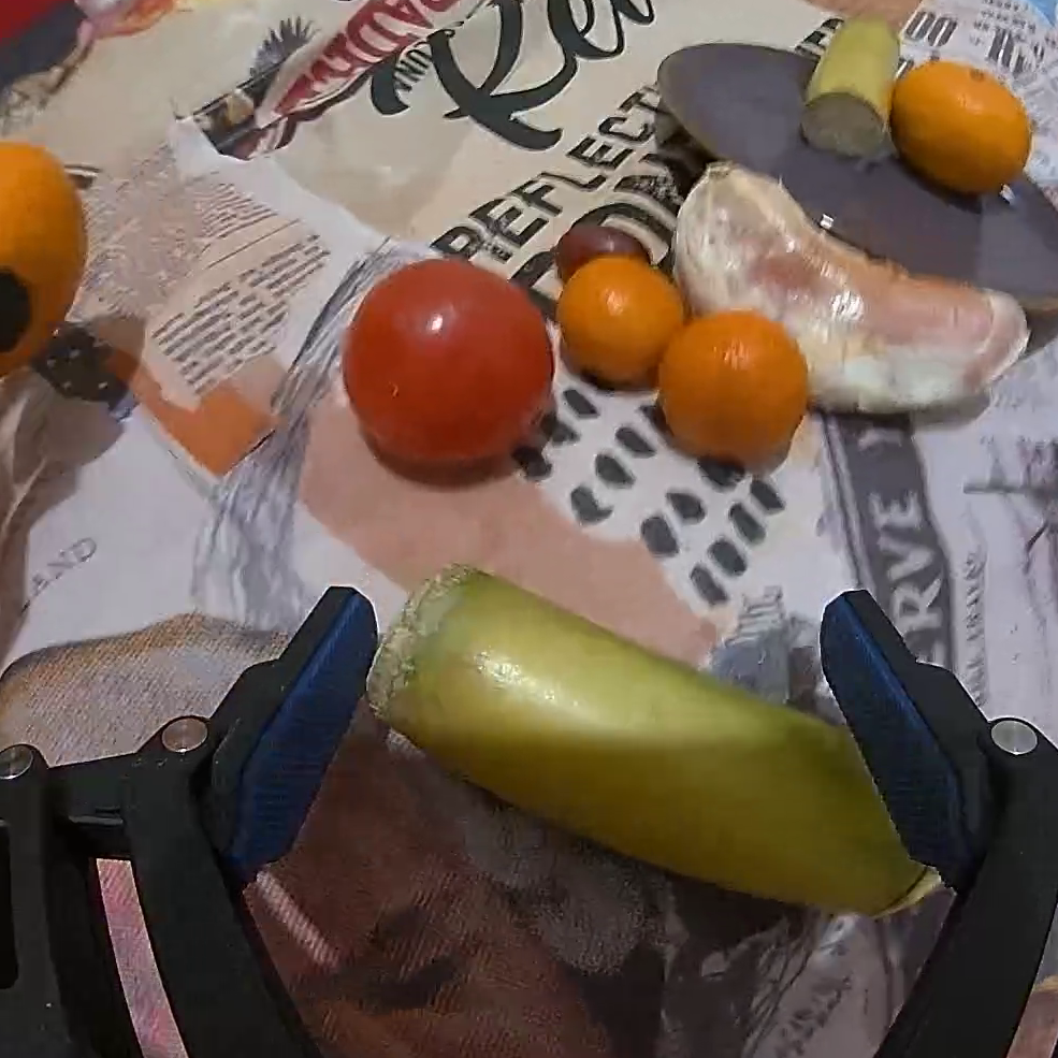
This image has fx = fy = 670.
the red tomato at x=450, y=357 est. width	47mm
